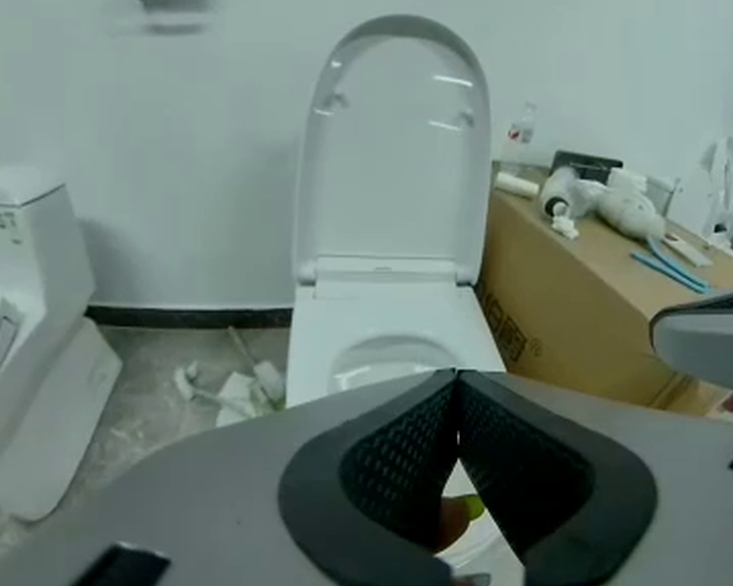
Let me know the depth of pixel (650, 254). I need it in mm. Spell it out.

four hundred fifty millimetres

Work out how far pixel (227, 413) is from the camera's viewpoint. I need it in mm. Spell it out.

eight hundred eighty-one millimetres

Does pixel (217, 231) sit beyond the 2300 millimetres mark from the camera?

no

